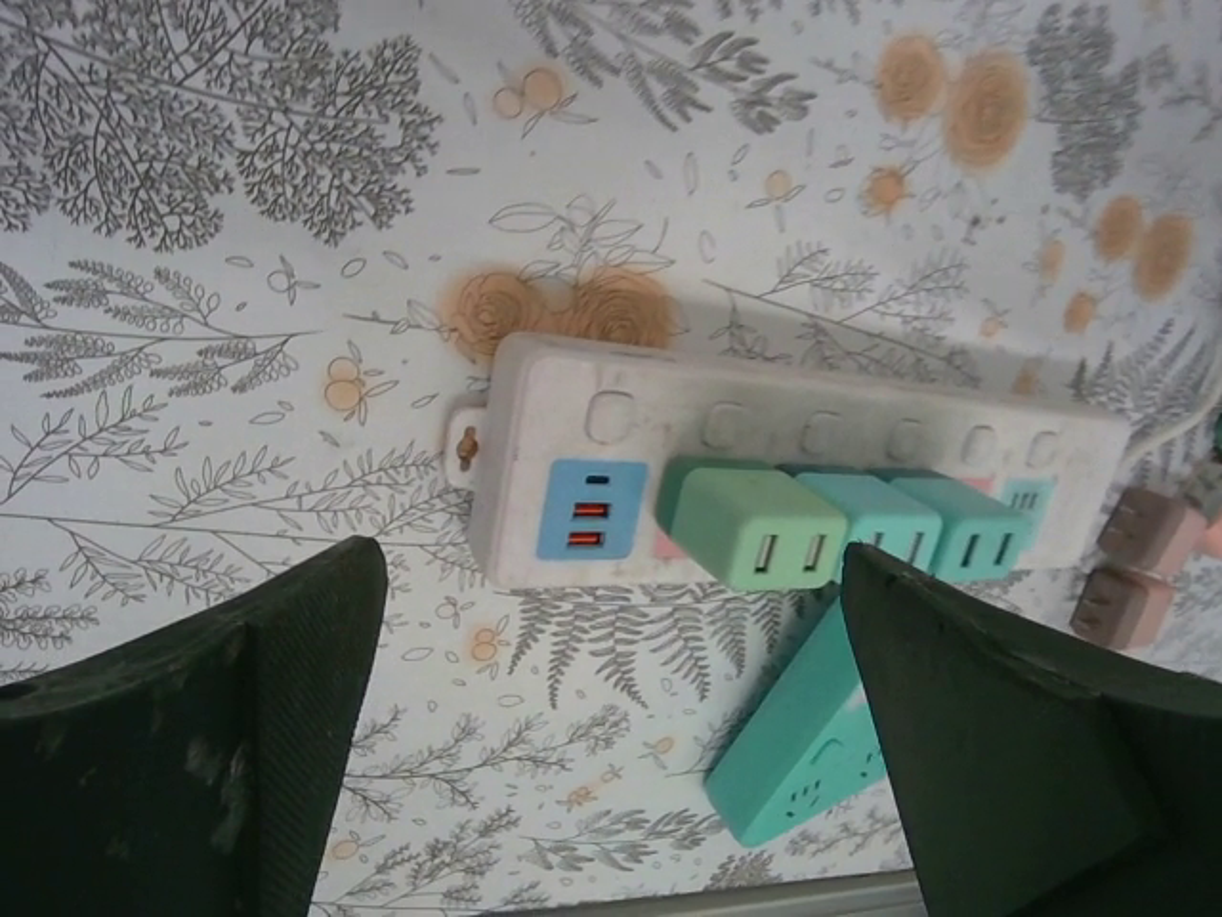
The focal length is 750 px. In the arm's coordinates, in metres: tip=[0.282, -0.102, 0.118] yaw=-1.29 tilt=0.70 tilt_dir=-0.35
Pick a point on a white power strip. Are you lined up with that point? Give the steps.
White power strip: pixel (566, 400)
Spot straight below the gripper: (481, 436)
Gap right in the picture: about 0.022 m
Gap up in the picture: about 0.011 m
Picture right, in the arm's axes = (cos(yaw), sin(yaw)) = (cos(-1.29), sin(-1.29)) = (0.277, -0.961)
Picture up, in the arm's axes = (-sin(yaw), cos(yaw)) = (0.961, 0.277)
Move = gap right * picture right + gap up * picture up = 0.022 * (0.277, -0.961) + 0.011 * (0.961, 0.277) = (0.017, -0.018) m
Target = tip + move = (0.282, -0.102) + (0.017, -0.018) = (0.299, -0.120) m
Distance to move = sqrt(0.017^2 + (-0.018)^2) = 0.025 m
Lined up (within 0.02 m)? 0.025 >= 0.02, so no
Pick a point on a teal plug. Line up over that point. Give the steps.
Teal plug: pixel (745, 520)
Spot straight below the gripper: (481, 436)
Gap right in the picture: about 0.058 m
Gap up in the picture: about -0.017 m
Picture right, in the arm's axes = (cos(yaw), sin(yaw)) = (cos(-1.29), sin(-1.29)) = (0.277, -0.961)
Picture up, in the arm's axes = (-sin(yaw), cos(yaw)) = (0.961, 0.277)
Move = gap right * picture right + gap up * picture up = 0.058 * (0.277, -0.961) + (-0.017) * (0.961, 0.277) = (0.000, -0.060) m
Target = tip + move = (0.282, -0.102) + (0.000, -0.060) = (0.282, -0.162) m
Distance to move = sqrt(0.000^2 + (-0.060)^2) = 0.060 m
Lined up to begin with (within 0.02 m)? 0.060 >= 0.02, so no
